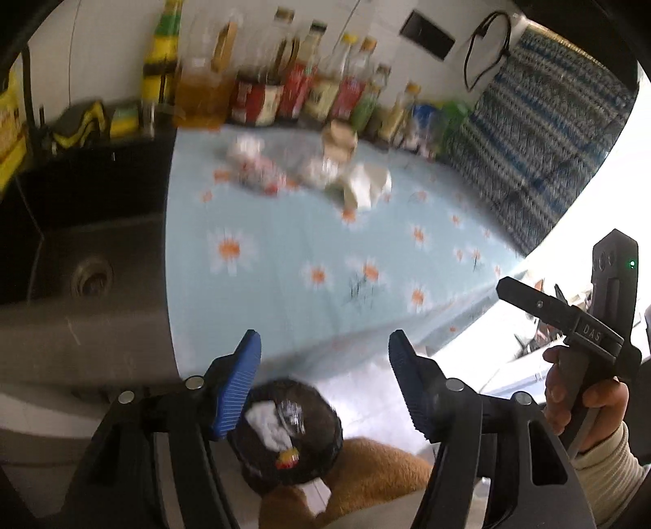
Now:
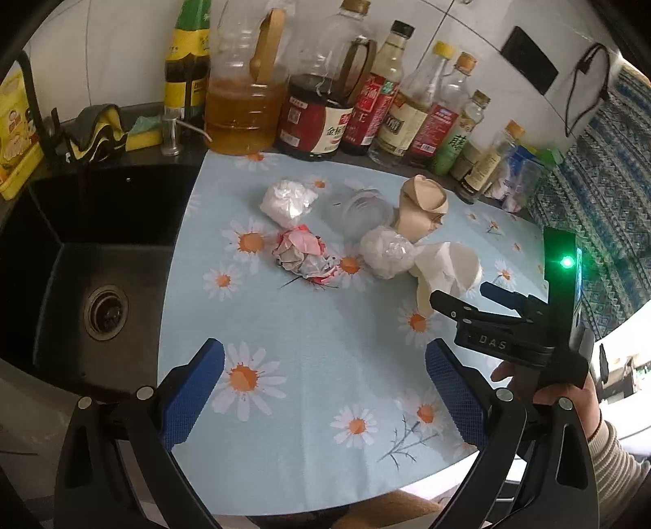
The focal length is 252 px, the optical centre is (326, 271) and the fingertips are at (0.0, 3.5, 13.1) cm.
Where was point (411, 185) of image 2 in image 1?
[329, 128]
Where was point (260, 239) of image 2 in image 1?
[227, 174]
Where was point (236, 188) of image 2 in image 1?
[204, 147]
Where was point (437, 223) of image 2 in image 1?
[352, 154]
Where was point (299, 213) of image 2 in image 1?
[254, 155]
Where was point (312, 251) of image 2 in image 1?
[267, 171]
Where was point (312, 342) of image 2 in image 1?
[274, 225]
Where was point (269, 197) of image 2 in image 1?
[232, 146]
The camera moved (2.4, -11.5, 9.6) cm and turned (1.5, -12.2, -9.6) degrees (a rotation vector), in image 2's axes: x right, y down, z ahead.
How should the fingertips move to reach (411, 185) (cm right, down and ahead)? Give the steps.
Match in image 1: (329, 128)
Lens distortion: too large to triangulate
Estimated depth ≈ 25.8 cm
Right of the camera ≈ 9.4 cm
Down from the camera ≈ -9.7 cm
Offset = (right, down, depth) - fingertips = (9.4, -9.7, 25.8) - (0.0, 3.5, 13.1) = (9.4, -13.2, 12.7) cm
Would closing now pinch that exact spot? no
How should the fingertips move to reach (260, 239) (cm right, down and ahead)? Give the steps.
Match in image 1: (227, 174)
Lens distortion: too large to triangulate
Estimated depth ≈ 25.5 cm
Right of the camera ≈ -6.9 cm
Down from the camera ≈ -3.4 cm
Offset = (right, down, depth) - fingertips = (-6.9, -3.4, 25.5) - (0.0, 3.5, 13.1) = (-6.9, -6.9, 12.4) cm
Would closing now pinch that exact spot? no
